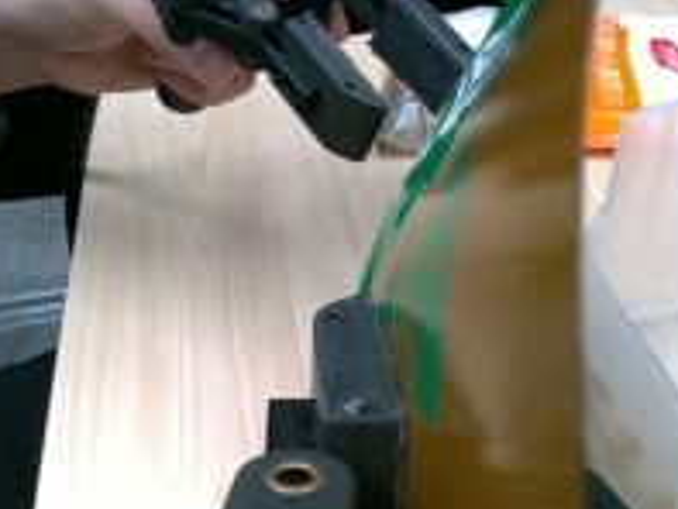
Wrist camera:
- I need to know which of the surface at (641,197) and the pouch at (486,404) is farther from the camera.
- the surface at (641,197)
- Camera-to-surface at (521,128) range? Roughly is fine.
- 67 millimeters
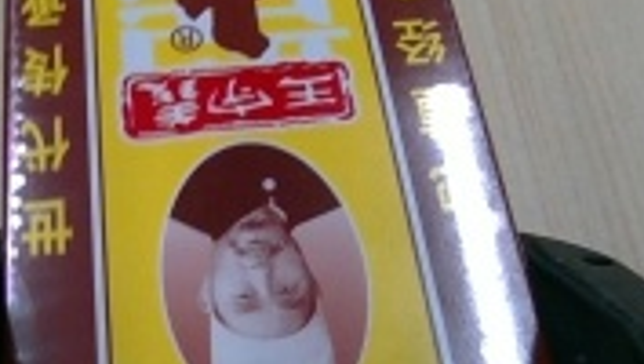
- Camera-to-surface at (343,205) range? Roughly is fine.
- 83 millimeters
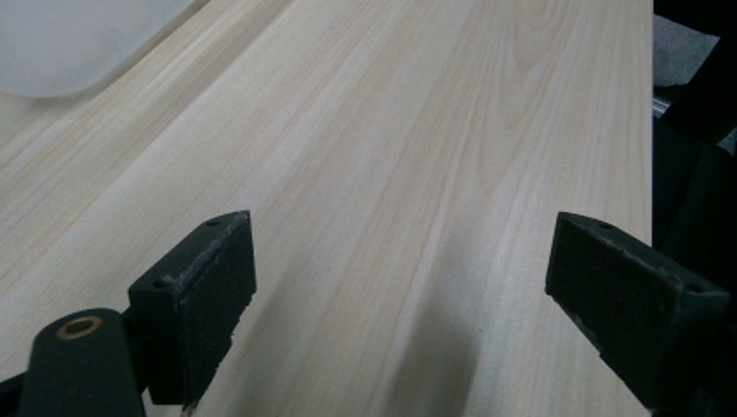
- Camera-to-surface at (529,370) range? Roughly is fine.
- 119 millimeters
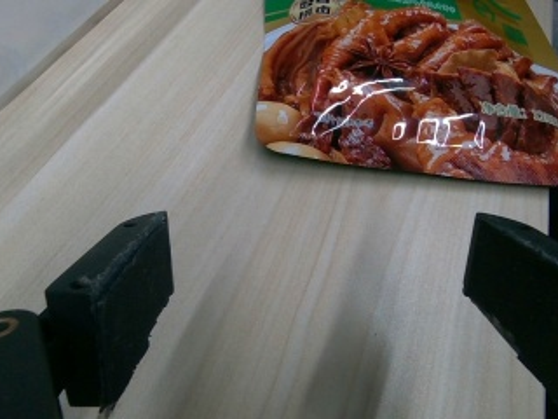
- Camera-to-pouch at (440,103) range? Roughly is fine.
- 164 millimeters
